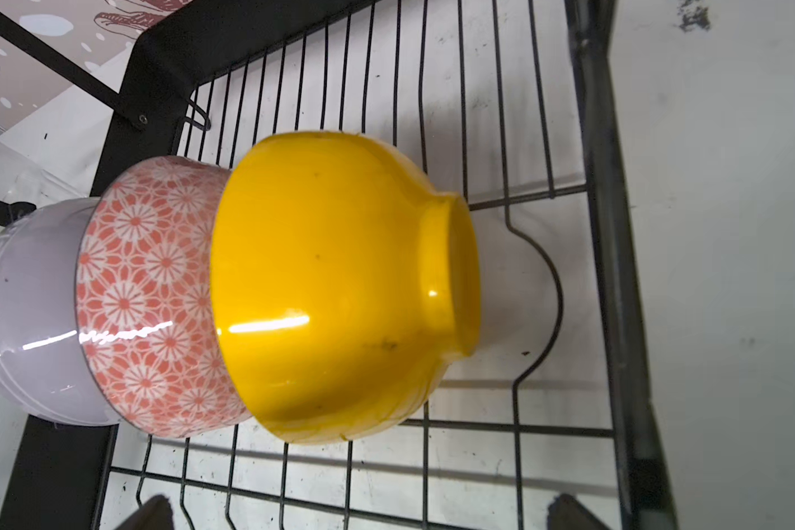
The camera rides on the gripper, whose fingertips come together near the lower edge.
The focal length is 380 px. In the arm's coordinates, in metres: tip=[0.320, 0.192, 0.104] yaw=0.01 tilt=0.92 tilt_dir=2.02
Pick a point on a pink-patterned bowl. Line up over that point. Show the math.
Pink-patterned bowl: pixel (148, 337)
Spot straight below the gripper: (454, 480)
Offset right in the image ≈ -0.067 m
Offset up in the image ≈ 0.047 m
Image right, in the arm's axes = (cos(yaw), sin(yaw)) = (cos(0.01), sin(0.01)) = (1.000, 0.010)
Image up, in the arm's axes = (-sin(yaw), cos(yaw)) = (-0.010, 1.000)
Move = offset right × image right + offset up × image up = -0.067 × (1.000, 0.010) + 0.047 × (-0.010, 1.000) = (-0.067, 0.046) m
New position = tip + move = (0.320, 0.192) + (-0.067, 0.046) = (0.253, 0.238) m
Distance to move = √((-0.067)² + 0.046²) = 0.081 m
Lined up before moving (within 0.02 m)? 0.081 ≥ 0.02, so no
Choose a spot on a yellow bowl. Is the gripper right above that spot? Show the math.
Yellow bowl: pixel (346, 257)
Spot straight below the gripper: (454, 480)
Offset right in the image ≈ 0.005 m (measured parallel to the ground, though from here the point appears left of the landing spot)
Offset up in the image ≈ 0.059 m
Image right, in the arm's axes = (cos(yaw), sin(yaw)) = (cos(0.01), sin(0.01)) = (1.000, 0.010)
Image up, in the arm's axes = (-sin(yaw), cos(yaw)) = (-0.010, 1.000)
Move = offset right × image right + offset up × image up = 0.005 × (1.000, 0.010) + 0.059 × (-0.010, 1.000) = (0.004, 0.059) m
New position = tip + move = (0.320, 0.192) + (0.004, 0.059) = (0.324, 0.251) m
Distance to move = √(0.004² + 0.059²) = 0.059 m
Lined up (within 0.02 m)? 0.059 ≥ 0.02, so no
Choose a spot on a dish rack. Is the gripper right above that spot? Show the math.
Dish rack: pixel (454, 61)
Spot straight below the gripper: (454, 480)
Offset right in the image ≈ 0.022 m
Offset up in the image ≈ 0.211 m
Image right, in the arm's axes = (cos(yaw), sin(yaw)) = (cos(0.01), sin(0.01)) = (1.000, 0.010)
Image up, in the arm's axes = (-sin(yaw), cos(yaw)) = (-0.010, 1.000)
Move = offset right × image right + offset up × image up = 0.022 × (1.000, 0.010) + 0.211 × (-0.010, 1.000) = (0.020, 0.211) m
New position = tip + move = (0.320, 0.192) + (0.020, 0.211) = (0.340, 0.403) m
Distance to move = √(0.020² + 0.211²) = 0.212 m
Lined up (within 0.02 m)? 0.212 ≥ 0.02, so no
